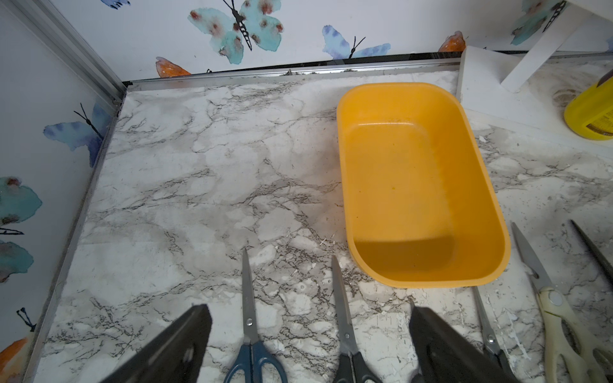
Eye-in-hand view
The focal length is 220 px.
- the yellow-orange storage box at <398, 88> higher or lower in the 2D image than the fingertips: Higher
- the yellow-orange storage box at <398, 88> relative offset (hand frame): Right by 0.123 m, then up by 0.077 m, then forward by 0.263 m
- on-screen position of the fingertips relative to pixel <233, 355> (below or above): Above
